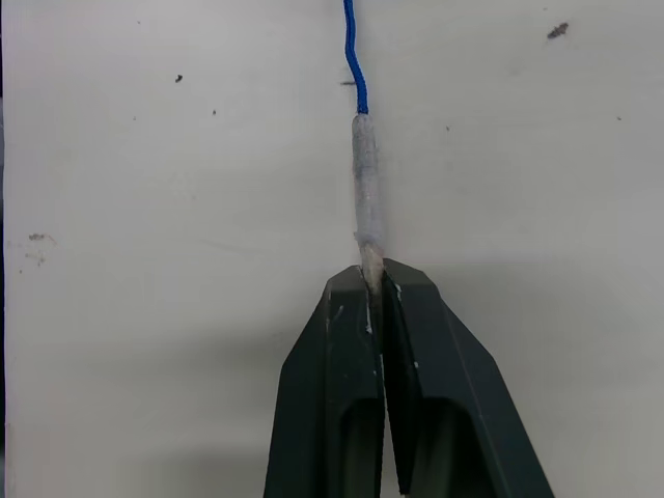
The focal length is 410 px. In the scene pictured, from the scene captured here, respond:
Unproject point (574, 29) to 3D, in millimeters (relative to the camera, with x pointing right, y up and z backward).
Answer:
(67, 60, -110)

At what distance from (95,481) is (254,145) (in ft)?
0.291

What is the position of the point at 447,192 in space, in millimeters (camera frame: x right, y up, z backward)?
(29, 13, -101)

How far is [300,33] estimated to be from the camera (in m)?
0.111

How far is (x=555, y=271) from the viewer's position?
97 millimetres

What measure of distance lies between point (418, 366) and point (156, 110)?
95 mm

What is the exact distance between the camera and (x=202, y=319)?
9.8 centimetres

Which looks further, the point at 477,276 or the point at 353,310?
the point at 477,276

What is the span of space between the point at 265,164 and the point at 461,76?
5.7 cm

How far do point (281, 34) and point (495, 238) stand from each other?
79 mm

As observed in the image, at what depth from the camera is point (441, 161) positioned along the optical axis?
0.103 m

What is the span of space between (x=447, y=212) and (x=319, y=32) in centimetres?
6.1

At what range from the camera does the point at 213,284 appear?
0.328 ft

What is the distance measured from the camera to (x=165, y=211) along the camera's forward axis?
0.341 feet

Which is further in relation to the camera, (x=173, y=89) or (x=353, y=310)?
(x=173, y=89)

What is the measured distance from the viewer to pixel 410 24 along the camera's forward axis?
11.1 centimetres

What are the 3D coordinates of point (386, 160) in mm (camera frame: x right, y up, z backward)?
(14, 22, -103)

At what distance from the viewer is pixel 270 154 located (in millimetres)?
105

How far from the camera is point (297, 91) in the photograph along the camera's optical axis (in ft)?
0.353

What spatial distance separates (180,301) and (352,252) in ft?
0.144
